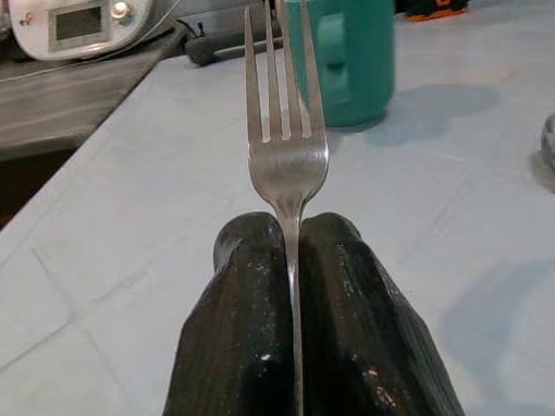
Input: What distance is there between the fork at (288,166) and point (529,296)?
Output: 11.7 cm.
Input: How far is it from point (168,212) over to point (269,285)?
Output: 21.5 cm.
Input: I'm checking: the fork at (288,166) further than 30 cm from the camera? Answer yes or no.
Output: No.
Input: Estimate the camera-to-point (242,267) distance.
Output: 7.3 cm.
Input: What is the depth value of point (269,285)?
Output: 6.9 cm.
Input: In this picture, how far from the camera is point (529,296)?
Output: 17.3 cm.
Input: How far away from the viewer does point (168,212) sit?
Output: 27.3 cm.
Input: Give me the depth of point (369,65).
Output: 29.4 cm.
